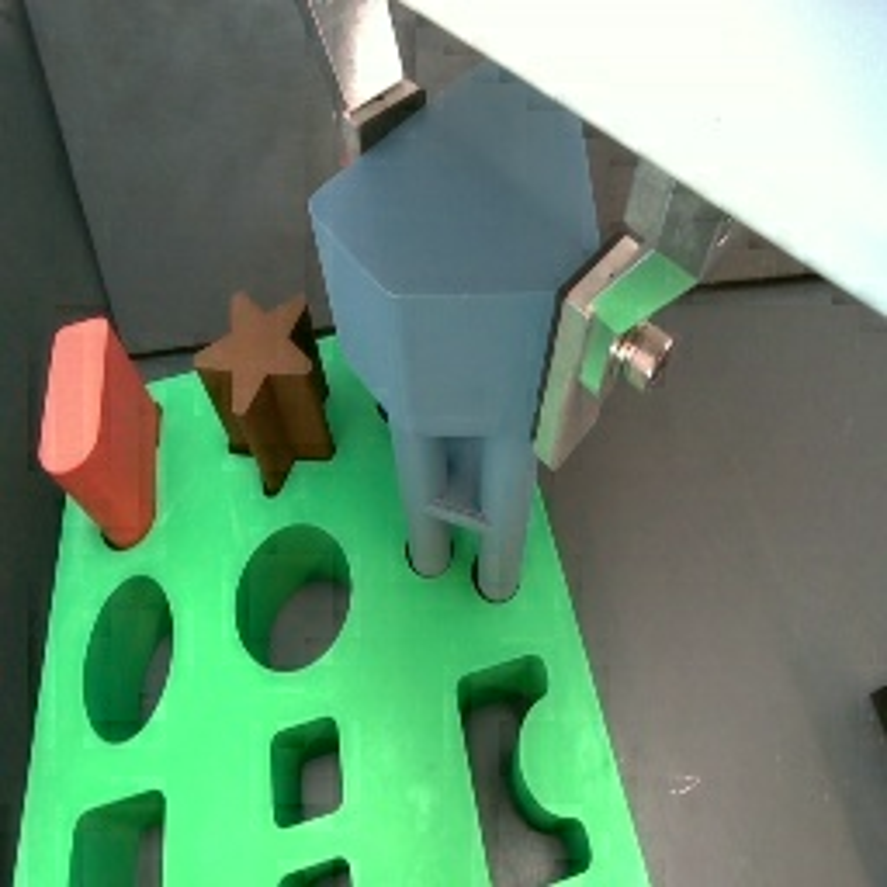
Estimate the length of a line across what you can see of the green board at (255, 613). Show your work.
Actual span: about 23.2 cm
Edges: (53, 613), (569, 613)
Apparent span = 569 - 53 = 516 px
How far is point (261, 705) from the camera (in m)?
0.225
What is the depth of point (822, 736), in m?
0.256
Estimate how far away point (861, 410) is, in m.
0.332
